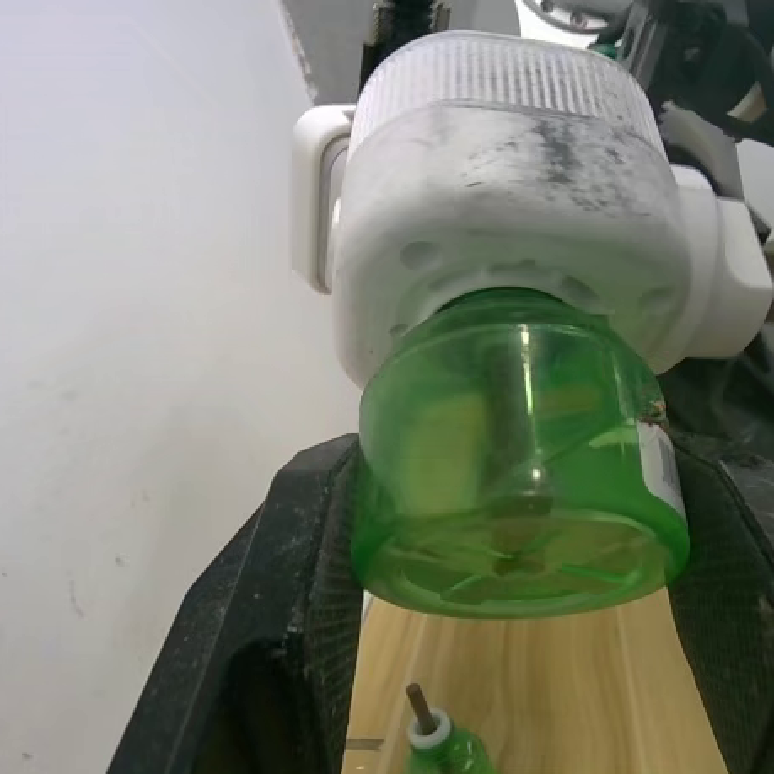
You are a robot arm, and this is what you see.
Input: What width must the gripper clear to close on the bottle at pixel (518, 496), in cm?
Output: 3.6 centimetres
